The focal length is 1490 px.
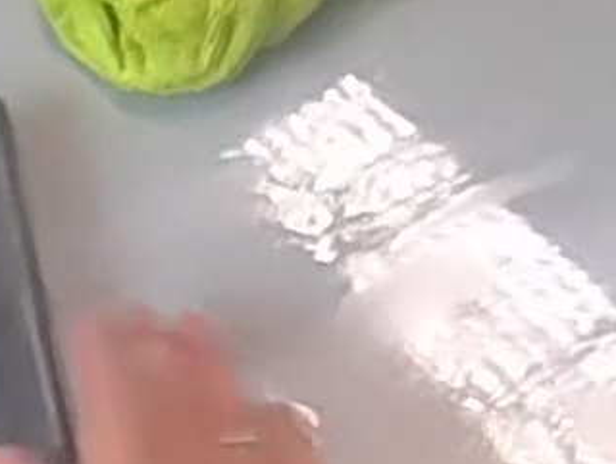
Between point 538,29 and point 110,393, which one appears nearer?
point 110,393

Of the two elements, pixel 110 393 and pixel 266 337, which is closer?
pixel 110 393

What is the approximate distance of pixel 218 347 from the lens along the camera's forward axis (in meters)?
0.48

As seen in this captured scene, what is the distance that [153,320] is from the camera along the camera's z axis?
0.47 m

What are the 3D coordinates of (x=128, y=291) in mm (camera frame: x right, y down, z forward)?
(-59, 20, 484)

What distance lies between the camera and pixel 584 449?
18.48 inches

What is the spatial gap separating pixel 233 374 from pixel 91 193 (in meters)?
0.09

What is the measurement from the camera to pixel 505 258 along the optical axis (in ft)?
1.60

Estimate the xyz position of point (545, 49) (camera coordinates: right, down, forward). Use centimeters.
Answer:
(8.1, -6.2, 51.9)

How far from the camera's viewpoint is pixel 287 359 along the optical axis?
48.3 cm

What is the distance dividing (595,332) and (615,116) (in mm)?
75

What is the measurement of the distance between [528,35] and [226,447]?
0.19m

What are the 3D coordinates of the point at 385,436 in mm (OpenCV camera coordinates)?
(25, 65, 476)

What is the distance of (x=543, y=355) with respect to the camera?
0.48 meters

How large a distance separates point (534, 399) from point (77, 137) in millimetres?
184

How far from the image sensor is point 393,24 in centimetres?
52.5

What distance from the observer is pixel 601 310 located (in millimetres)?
480

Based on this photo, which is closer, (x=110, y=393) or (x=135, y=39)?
(x=110, y=393)

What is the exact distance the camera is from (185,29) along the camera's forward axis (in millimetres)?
502

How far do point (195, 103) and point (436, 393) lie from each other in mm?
132

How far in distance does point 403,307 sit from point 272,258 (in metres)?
0.05
